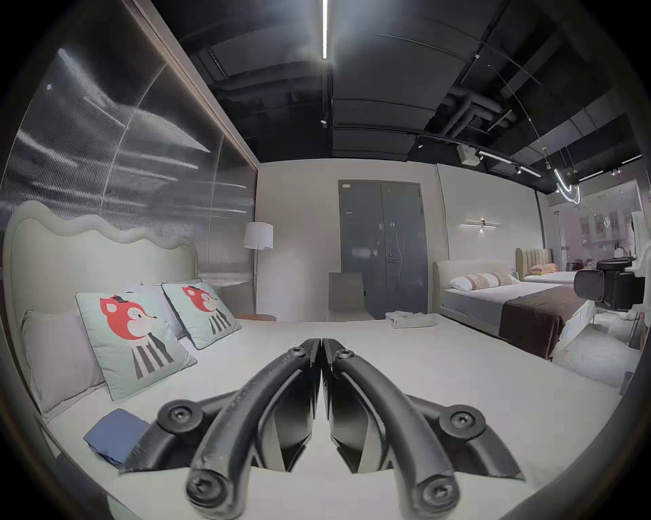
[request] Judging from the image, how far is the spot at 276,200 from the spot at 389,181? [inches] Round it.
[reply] Around 76 inches
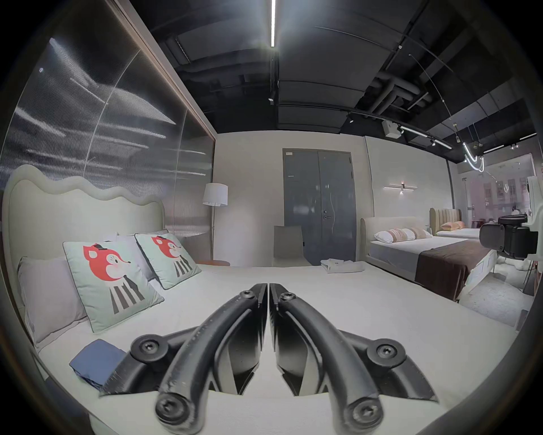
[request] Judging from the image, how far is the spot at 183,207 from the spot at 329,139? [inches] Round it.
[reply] Around 119 inches
